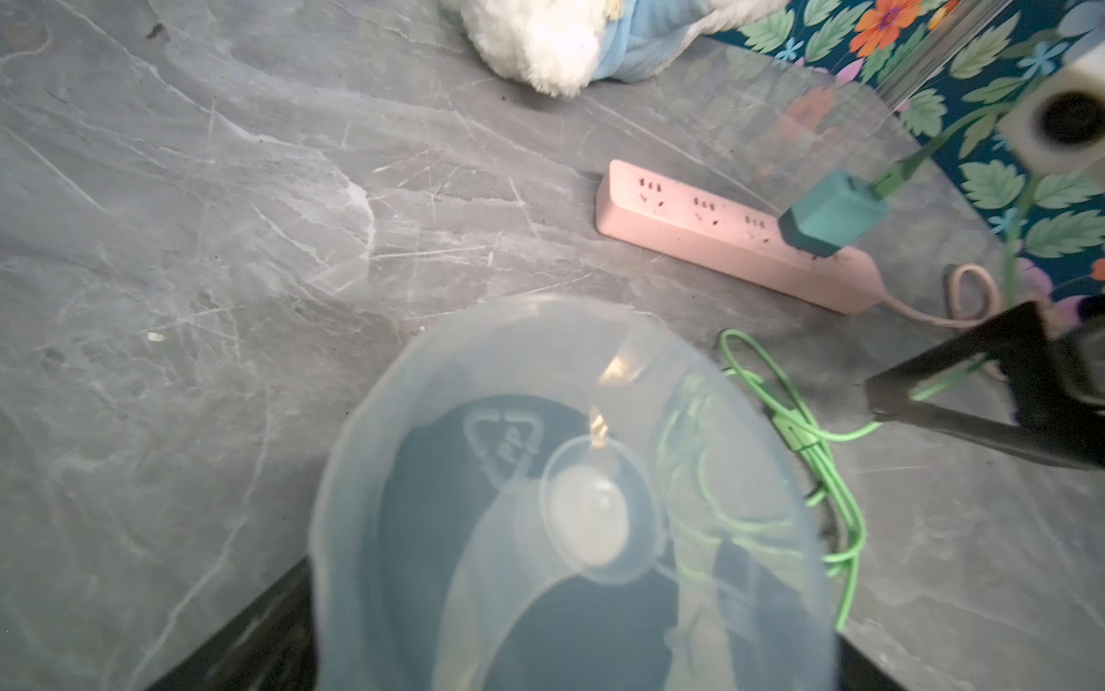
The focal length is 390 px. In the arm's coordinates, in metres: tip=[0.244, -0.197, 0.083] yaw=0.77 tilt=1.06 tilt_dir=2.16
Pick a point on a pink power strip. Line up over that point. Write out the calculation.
Pink power strip: pixel (705, 239)
Spot straight below the gripper: (478, 582)
Error right in the image ≈ 0.137 m
Error up in the image ≈ 0.190 m
Image right, in the arm's axes = (cos(yaw), sin(yaw)) = (cos(0.77), sin(0.77)) = (0.718, 0.696)
Image up, in the arm's axes = (-sin(yaw), cos(yaw)) = (-0.696, 0.718)
Move = error right × image right + error up × image up = 0.137 × (0.718, 0.696) + 0.190 × (-0.696, 0.718) = (-0.034, 0.232) m
Target = tip + move = (0.244, -0.197) + (-0.034, 0.232) = (0.210, 0.035) m
Distance to move = √((-0.034)² + 0.232²) = 0.234 m
Lined up before moving (within 0.02 m)? 0.234 ≥ 0.02, so no
